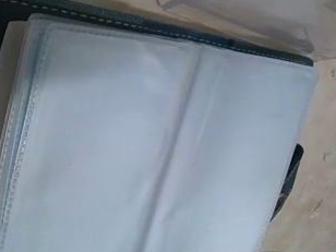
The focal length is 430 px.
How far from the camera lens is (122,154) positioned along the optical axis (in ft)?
0.45

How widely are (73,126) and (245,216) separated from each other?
0.339ft

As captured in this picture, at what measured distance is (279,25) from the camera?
0.19 metres

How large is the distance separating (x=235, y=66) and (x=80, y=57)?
66 millimetres

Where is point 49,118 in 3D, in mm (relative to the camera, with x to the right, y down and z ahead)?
(-32, -2, 114)

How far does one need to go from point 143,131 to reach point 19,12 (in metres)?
0.05

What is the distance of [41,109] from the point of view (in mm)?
111

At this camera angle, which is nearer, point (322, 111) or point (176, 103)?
point (176, 103)

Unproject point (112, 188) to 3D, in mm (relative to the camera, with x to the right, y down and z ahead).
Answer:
(-18, 20, 140)

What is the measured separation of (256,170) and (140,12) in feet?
0.29

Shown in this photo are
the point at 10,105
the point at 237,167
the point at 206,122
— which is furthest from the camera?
the point at 237,167

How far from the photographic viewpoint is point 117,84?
4.95 inches

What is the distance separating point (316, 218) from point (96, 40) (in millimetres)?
227

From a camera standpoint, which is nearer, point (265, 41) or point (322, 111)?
point (265, 41)

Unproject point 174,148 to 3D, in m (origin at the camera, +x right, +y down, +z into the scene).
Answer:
(0.002, 0.008, 0.152)

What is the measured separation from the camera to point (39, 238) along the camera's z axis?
0.13 m

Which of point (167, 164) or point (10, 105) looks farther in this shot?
point (167, 164)

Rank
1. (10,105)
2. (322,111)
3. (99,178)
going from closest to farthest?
1. (10,105)
2. (99,178)
3. (322,111)

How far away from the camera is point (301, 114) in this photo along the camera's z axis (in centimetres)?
19.1

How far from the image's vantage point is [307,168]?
25.6cm

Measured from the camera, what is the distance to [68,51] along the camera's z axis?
0.368 ft

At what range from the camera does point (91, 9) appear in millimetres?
123

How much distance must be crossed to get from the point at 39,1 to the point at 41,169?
4.6 centimetres
